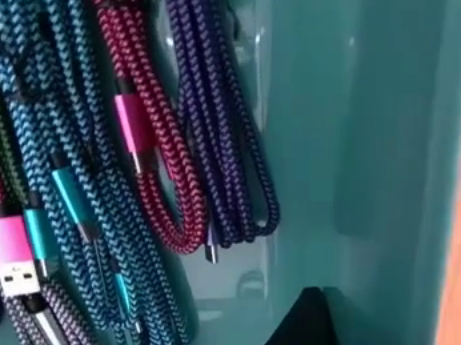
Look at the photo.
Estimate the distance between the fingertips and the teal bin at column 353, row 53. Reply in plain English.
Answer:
73 mm.
